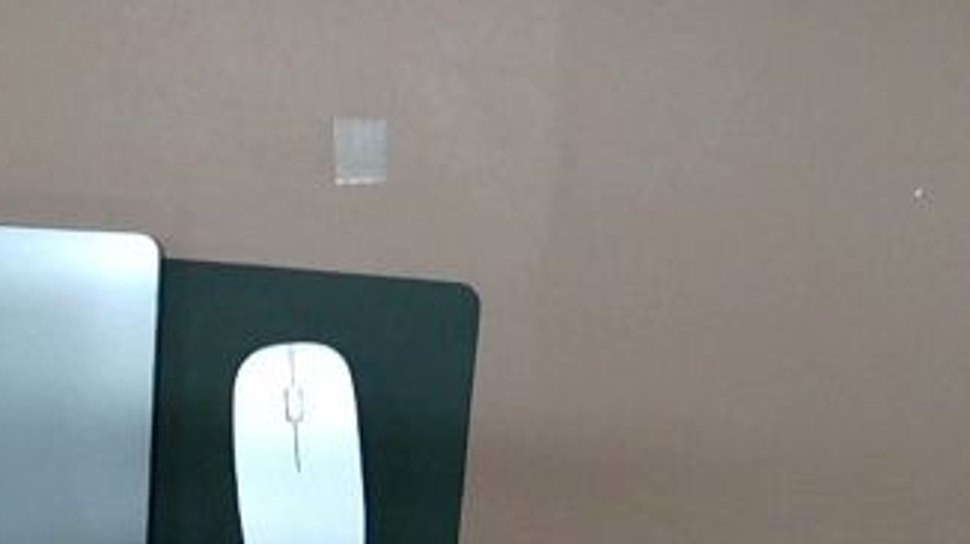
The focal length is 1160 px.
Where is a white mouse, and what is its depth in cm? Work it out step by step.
Pixel: (296, 408)
Edge pixels: (237, 467), (359, 457)
Apparent span = sqrt((359 - 237)^2 + (467 - 457)^2) = 122 px
Physical span: about 5.6 cm
Depth = focal length * physical span / apparent span = 1160 * 5.6 / 122 = 53.2 cm
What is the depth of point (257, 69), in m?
0.540
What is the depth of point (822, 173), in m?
0.542
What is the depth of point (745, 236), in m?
0.544
